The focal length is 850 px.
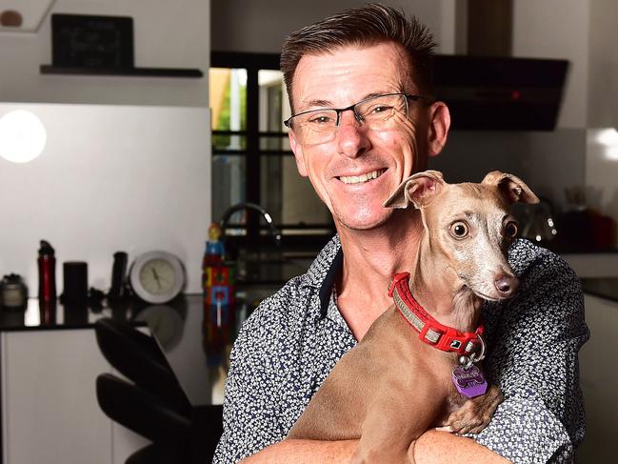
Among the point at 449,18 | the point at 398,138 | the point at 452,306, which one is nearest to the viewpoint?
the point at 452,306

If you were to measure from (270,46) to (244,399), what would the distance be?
4512 millimetres

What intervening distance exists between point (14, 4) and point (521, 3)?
3.33 m

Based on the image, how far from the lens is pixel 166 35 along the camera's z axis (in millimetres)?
4191

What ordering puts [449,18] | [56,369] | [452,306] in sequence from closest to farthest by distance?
[452,306], [56,369], [449,18]

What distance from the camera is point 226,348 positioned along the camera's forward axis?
8.79ft

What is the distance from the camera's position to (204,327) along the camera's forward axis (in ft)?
10.4

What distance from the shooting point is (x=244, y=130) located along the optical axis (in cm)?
564

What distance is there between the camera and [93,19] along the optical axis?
4105 mm

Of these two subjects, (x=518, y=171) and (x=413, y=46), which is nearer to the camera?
(x=413, y=46)

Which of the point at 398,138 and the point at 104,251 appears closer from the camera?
the point at 398,138

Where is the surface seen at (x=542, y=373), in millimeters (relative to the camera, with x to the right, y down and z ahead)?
(308, 187, 1122)

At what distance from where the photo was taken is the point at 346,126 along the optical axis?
123 cm

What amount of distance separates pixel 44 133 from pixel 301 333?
2.87 m

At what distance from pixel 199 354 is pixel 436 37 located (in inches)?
148

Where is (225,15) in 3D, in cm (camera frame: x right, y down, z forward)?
(-54, -140, 551)

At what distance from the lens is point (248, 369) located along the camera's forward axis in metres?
1.40

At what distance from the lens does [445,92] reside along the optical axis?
17.5 ft

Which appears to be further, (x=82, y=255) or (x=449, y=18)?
(x=449, y=18)

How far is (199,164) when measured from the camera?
4070 mm

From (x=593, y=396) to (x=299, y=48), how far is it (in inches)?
97.2

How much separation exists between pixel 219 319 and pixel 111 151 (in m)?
1.14

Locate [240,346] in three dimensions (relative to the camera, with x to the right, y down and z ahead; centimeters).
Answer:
(-12, 19, 143)
